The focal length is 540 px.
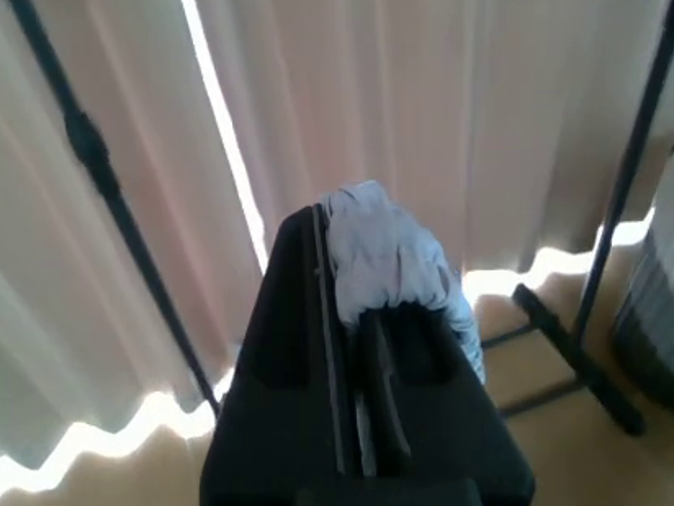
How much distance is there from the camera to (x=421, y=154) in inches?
35.12

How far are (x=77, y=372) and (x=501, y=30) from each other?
0.905 m

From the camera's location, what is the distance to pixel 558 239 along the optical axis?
118.7 centimetres

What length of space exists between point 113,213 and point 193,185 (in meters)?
0.240

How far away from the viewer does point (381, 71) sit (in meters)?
0.755

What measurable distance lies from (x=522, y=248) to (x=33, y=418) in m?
1.050

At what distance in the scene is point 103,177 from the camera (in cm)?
53.2

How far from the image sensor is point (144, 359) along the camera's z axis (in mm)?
1032

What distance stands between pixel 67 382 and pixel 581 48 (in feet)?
3.425

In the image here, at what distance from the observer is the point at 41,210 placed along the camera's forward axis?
70.6cm

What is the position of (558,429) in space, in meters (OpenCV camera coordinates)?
(0.450, 0.361, 1.120)

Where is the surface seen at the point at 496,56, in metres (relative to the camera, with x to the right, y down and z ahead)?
(0.236, -0.294, 0.806)

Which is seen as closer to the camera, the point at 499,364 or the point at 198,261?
the point at 198,261

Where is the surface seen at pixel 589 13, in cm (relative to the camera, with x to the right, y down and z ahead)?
(37.7, -35.9, 81.6)

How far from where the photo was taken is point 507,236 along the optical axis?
1.114m

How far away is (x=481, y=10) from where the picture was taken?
2.442 ft

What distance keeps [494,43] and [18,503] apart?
1.252 m

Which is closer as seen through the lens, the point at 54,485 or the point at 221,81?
the point at 221,81

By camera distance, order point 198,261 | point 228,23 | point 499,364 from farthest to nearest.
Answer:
point 499,364 → point 198,261 → point 228,23

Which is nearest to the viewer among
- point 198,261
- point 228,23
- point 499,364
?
point 228,23

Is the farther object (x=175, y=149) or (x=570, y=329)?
(x=570, y=329)

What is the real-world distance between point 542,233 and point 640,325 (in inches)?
9.90

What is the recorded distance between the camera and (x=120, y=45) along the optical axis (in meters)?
0.601
